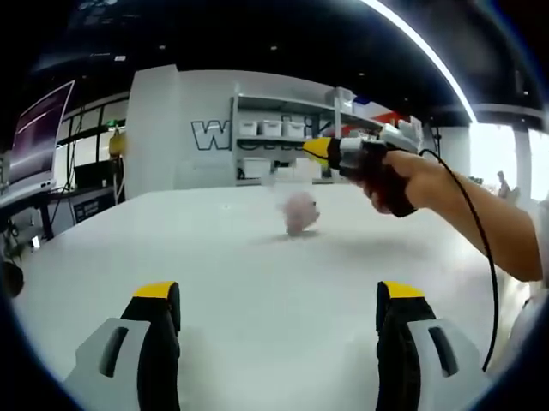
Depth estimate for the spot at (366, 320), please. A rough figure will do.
0.1 m
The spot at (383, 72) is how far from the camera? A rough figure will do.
2.3 m
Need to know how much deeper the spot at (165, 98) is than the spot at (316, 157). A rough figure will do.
1.7 m
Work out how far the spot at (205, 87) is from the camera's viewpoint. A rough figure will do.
2.3 m
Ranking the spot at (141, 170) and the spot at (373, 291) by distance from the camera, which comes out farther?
The spot at (141, 170)
